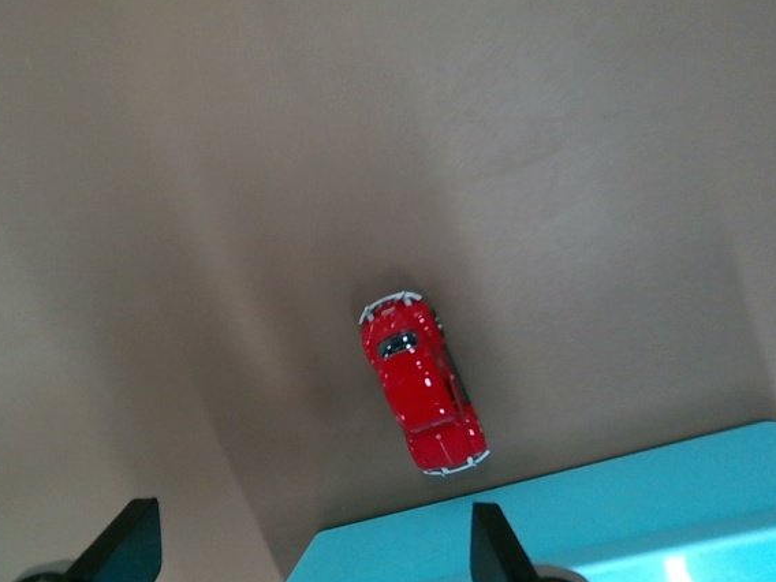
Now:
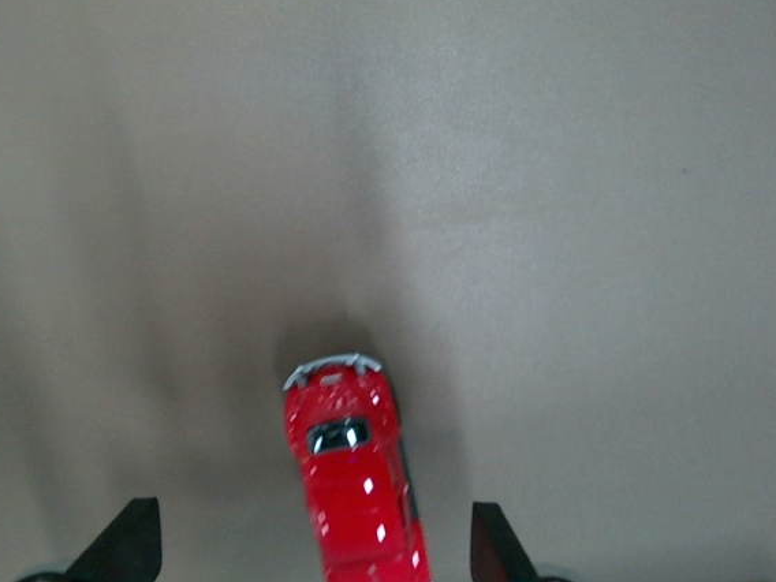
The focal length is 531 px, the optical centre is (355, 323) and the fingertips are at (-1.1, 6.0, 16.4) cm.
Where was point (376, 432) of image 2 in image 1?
[423, 341]
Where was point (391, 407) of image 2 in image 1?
[432, 322]
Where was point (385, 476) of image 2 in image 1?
[435, 369]
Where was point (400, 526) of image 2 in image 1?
[451, 402]
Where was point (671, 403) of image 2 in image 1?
[652, 291]
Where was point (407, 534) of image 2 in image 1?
[459, 409]
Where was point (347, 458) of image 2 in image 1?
[405, 359]
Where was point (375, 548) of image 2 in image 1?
[436, 421]
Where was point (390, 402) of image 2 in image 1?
[430, 319]
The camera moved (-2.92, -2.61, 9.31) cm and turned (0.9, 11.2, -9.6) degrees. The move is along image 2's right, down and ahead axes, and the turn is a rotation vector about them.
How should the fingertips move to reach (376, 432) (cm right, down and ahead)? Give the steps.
Same point in image 1: (423, 341)
Lens distortion: small
Corrected for the turn = (423, 341) rotated by (-0.9, -11.2, 9.6) degrees = (315, 352)
Parallax in y = 352 - 432 = -80 px
Pixels from centre = 352 - 323 = 29 px
Depth = (focal length × move down - pixels from centre × move ahead) / parallax = (531 × (-2.61) - 29 × 9.31) / (-80) = (-1385.91 - 269.99) / (-80) = -1655.9 / (-80) = 20.7 cm
Right of the camera = (x - centre x) × depth / focal length = (376 - 355) × 20.7 / 531 = 0.8 cm
Down from the camera = (y - centre y) × depth / focal length = (432 - 323) × 20.7 / 531 = 4.2 cm
Offset = (right, down, depth) - fingertips = (0.8, 4.2, 20.7) - (-1.1, 6.0, 16.4) = (1.9, -1.8, 4.3) cm
Would closing now pinch that exact spot? no
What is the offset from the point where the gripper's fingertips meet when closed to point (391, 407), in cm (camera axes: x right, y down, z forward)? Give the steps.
Same point in image 1: (432, 322)
Lens distortion: small
Corrected for the turn = (432, 322) rotated by (-0.9, -11.2, 9.6) degrees = (327, 334)
Parallax in y = 334 - 407 = -73 px
Pixels from centre = 334 - 323 = 11 px
Depth = (focal length × move down - pixels from centre × move ahead) / parallax = (531 × (-2.61) - 11 × 9.31) / (-73) = (-1385.91 - 102.41) / (-73) = -1488.32 / (-73) = 20.4 cm
Right of the camera = (x - centre x) × depth / focal length = (391 - 355) × 20.4 / 531 = 1.4 cm
Down from the camera = (y - centre y) × depth / focal length = (407 - 323) × 20.4 / 531 = 3.2 cm
Offset = (right, down, depth) - fingertips = (1.4, 3.2, 20.4) - (-1.1, 6.0, 16.4) = (2.5, -2.8, 4.0) cm
Would closing now pinch that exact spot? no
